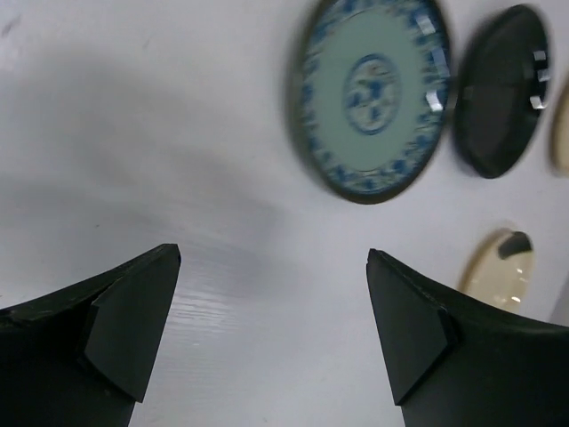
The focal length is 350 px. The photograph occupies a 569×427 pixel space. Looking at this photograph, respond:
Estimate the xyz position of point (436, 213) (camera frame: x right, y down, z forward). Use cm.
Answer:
(14.5, -0.3, 33.1)

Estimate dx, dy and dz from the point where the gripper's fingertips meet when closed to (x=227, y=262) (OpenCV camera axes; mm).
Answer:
(-30, 12, 67)

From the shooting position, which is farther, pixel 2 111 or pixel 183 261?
pixel 183 261

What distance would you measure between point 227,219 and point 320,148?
76 millimetres

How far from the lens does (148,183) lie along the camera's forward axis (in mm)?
178

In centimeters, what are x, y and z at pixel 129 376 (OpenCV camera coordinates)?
(-4.8, 4.9, 10.6)

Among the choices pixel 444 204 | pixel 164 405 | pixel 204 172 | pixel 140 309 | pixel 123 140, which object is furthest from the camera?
pixel 444 204

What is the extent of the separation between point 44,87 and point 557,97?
507mm

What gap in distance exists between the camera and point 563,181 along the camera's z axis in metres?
0.483

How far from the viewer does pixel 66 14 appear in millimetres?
143

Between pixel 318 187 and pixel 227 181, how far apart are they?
0.226 ft

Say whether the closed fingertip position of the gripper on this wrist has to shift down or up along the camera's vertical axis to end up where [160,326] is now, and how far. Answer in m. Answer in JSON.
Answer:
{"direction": "down", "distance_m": 0.025}

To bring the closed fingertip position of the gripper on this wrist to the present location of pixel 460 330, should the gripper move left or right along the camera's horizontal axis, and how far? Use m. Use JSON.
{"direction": "right", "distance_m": 0.042}

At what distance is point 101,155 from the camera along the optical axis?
163mm

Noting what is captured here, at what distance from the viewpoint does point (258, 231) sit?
22.4 centimetres

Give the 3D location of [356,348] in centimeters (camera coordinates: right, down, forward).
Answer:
(6.5, 11.9, 31.5)

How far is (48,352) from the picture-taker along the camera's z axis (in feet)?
0.230

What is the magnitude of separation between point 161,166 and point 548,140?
1.524ft

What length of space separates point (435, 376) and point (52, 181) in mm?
167

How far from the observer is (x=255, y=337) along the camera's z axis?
24.6 cm

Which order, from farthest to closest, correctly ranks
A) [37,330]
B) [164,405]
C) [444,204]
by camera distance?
1. [444,204]
2. [164,405]
3. [37,330]

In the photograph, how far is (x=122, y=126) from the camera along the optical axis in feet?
0.541

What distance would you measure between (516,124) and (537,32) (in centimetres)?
8.5

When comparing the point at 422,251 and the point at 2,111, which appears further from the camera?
the point at 422,251

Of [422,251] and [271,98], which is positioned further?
[422,251]

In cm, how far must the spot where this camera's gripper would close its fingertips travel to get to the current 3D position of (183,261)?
7.3

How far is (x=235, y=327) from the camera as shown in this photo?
233 mm
